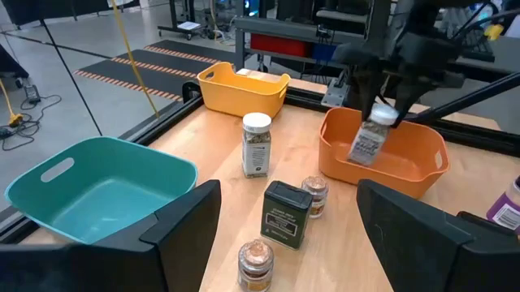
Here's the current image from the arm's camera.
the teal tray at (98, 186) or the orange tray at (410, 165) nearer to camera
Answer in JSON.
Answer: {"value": "teal tray"}
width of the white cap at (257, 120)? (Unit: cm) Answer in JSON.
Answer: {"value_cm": 4.1}
